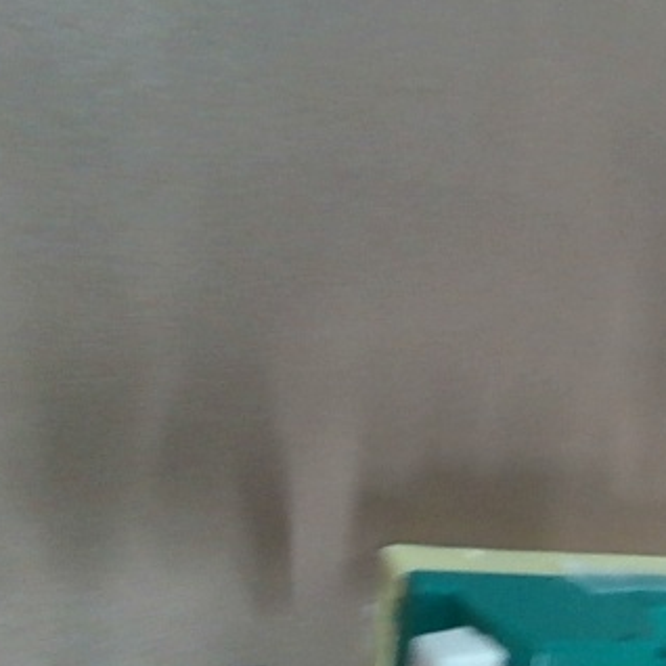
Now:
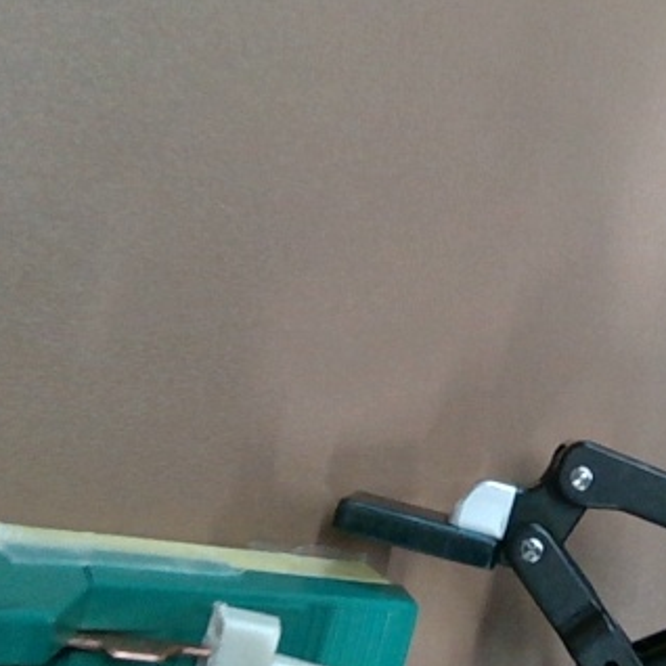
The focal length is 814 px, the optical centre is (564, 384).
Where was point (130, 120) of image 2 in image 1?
[620, 215]
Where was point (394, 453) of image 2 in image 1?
out of view
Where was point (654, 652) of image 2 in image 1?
out of view
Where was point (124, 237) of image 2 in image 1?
[619, 313]
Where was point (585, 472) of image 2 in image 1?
out of view
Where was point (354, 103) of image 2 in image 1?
out of view
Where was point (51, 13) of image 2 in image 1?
[566, 139]
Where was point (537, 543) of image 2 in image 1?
out of view
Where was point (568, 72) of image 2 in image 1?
out of view
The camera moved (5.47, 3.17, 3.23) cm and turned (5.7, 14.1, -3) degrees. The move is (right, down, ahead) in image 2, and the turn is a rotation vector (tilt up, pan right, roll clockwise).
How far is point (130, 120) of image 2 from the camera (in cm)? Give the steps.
Same point in image 1: (620, 215)
Lens distortion: small
With the camera's turn undone = (620, 215) rotated by (-5.7, -14.1, 3) degrees = (425, 295)
Parallax in x = 425 - 130 = 295 px
Pixels from centre = 425 - 564 = -139 px
Depth = (focal length * move right - pixels from centre * move ahead) / parallax = (814 * 5.47 - (-139) * 3.23) / 295 = (4452.58 - (-448.97)) / 295 = 4901.55 / 295 = 16.6 cm
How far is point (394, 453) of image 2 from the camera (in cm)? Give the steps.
Same point in image 1: out of view, so can't triangulate
Estimated depth ~ 20.7 cm
